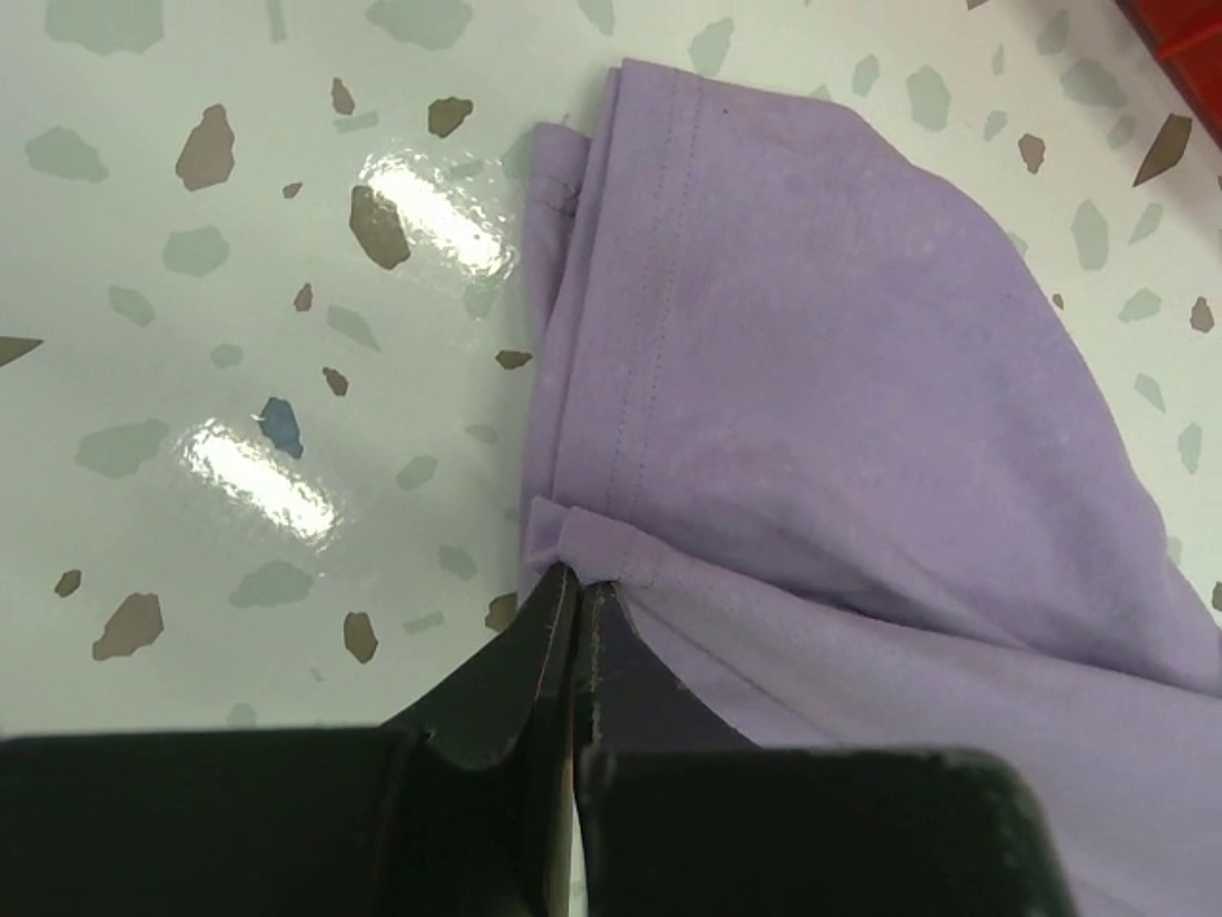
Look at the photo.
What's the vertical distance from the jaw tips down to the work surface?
5.4 centimetres.
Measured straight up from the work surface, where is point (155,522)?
0.0 centimetres.
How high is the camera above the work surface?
19.9 centimetres.
